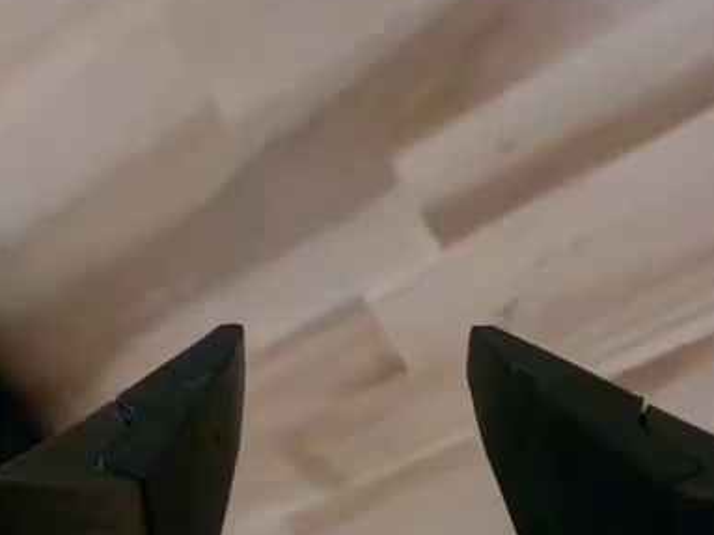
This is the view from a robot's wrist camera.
So how far away from us is pixel (429, 25) in this picture? No need to be exact.

Approximately 224mm.

Looking at this photo, what's the depth of pixel (701, 183)? No need to be exact.

Approximately 245mm.

Check: pixel (8, 233) nearer than 500mm to camera? Return a boolean.

True

How far away from the viewer does pixel (289, 530) sit? No need to be exact.

Approximately 308mm.

Any idea how far pixel (289, 530) is from pixel (429, 25)? No need to be exact.

Approximately 247mm.

I want to know how far pixel (461, 27) is from the camera. No need to be exact.

Approximately 224mm.

